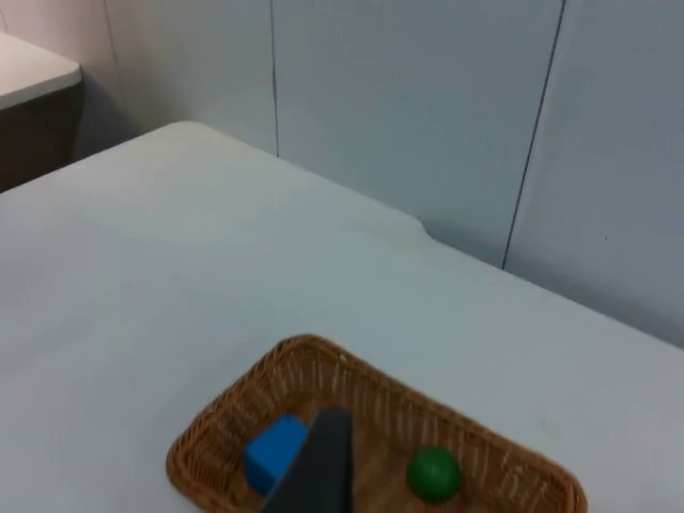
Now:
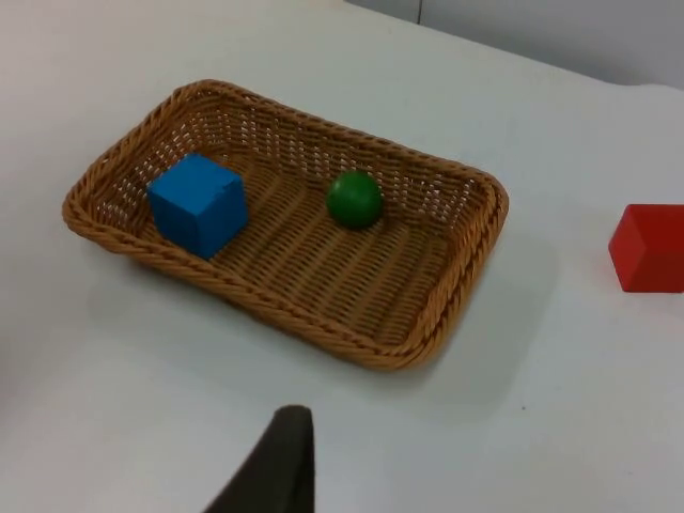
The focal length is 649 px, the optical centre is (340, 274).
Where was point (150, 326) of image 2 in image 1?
out of view
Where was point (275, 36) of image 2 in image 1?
[370, 272]
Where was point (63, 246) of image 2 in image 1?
[159, 484]
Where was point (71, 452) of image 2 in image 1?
out of view
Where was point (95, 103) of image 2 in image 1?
[205, 329]
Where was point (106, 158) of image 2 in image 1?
[211, 409]
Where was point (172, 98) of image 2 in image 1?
[275, 351]
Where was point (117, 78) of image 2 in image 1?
[227, 305]
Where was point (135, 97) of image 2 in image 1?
[240, 326]
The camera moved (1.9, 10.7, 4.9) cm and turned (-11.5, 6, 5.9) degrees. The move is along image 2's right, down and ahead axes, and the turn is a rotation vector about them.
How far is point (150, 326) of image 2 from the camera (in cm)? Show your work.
In image 1: out of view, so can't triangulate
Depth ≈ 47.2 cm
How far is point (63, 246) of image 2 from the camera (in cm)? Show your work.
In image 1: (159, 484)
Lens distortion: small
Without the rotation = (159, 484) rotated by (11.5, -6, -5.9) degrees = (110, 372)
Parallax in y = 372 - 246 = 126 px
Pixels from centre = 372 - 274 = 98 px
Depth = (focal length × move down - pixels from centre × move ahead) / parallax = (649 × 10.7 - 98 × 4.9) / 126 = (6944.3 - 480.2) / 126 = 6464.1 / 126 = 51.3 cm
